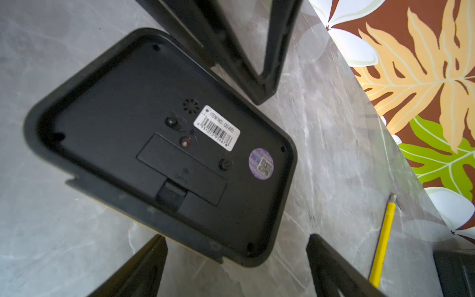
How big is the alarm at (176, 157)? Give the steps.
Real size ≈ 15.1 cm
Edges: (76, 74), (274, 239)
Size in the image = √((274 − 76)² + (239 − 74)²) = 258 px
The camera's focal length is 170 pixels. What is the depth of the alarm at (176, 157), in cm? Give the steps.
Distance = focal length × real size ÷ size in the image = 170 × 15.1 ÷ 258 = 9.9 cm
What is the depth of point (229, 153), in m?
0.12
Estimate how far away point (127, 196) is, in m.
0.09
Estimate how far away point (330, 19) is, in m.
0.34
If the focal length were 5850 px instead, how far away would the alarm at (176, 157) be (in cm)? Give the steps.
Distance = focal length × real size ÷ size in the image = 5850 × 15.1 ÷ 258 = 342.4 cm
